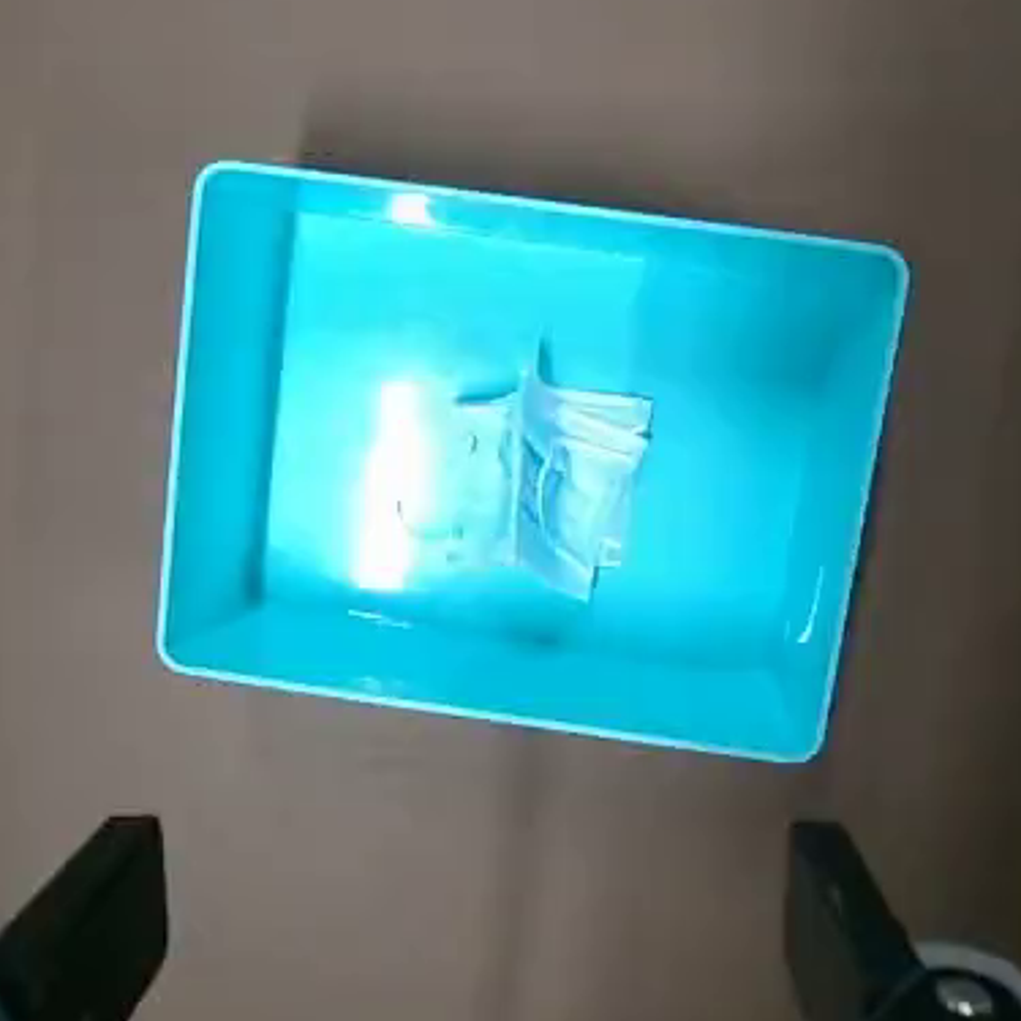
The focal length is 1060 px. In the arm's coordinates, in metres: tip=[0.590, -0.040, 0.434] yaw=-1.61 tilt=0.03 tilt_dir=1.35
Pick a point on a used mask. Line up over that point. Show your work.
Used mask: pixel (567, 480)
Going straight down, the gripper lands at: (562, 492)
Error right in the picture ≈ 0.003 m
Error up in the picture ≈ 0.006 m
Picture right, in the arm's axes = (cos(yaw), sin(yaw)) = (cos(-1.61), sin(-1.61)) = (-0.039, -0.999)
Picture up, in the arm's axes = (-sin(yaw), cos(yaw)) = (0.999, -0.039)
Move = error right * picture right + error up * picture up = 0.003 * (-0.039, -0.999) + 0.006 * (0.999, -0.039) = (0.006, -0.003) m
Target = tip + move = (0.590, -0.040) + (0.006, -0.003) = (0.596, -0.043) m
Distance to move = sqrt(0.006^2 + (-0.003)^2) = 0.007 m
Lined up to begin with (within 0.02 m)? 0.007 < 0.02, so yes
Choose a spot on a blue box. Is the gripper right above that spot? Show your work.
Blue box: pixel (529, 641)
Going straight down, the gripper lands at: (562, 492)
Error right in the picture ≈ -0.020 m
Error up in the picture ≈ -0.086 m
Picture right, in the arm's axes = (cos(yaw), sin(yaw)) = (cos(-1.61), sin(-1.61)) = (-0.039, -0.999)
Picture up, in the arm's axes = (-sin(yaw), cos(yaw)) = (0.999, -0.039)
Move = error right * picture right + error up * picture up = -0.020 * (-0.039, -0.999) + (-0.086) * (0.999, -0.039) = (-0.085, 0.023) m
Target = tip + move = (0.590, -0.040) + (-0.085, 0.023) = (0.505, -0.017) m
Distance to move = sqrt((-0.085)^2 + 0.023^2) = 0.088 m
Lined up (within 0.02 m)? 0.088 >= 0.02, so no
